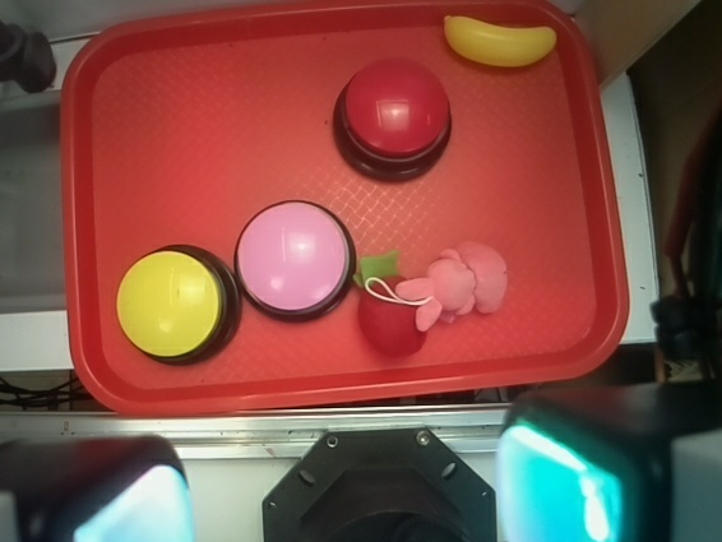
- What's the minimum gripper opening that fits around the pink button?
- Roughly 8.1 cm.
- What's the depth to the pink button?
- Roughly 27.6 cm.
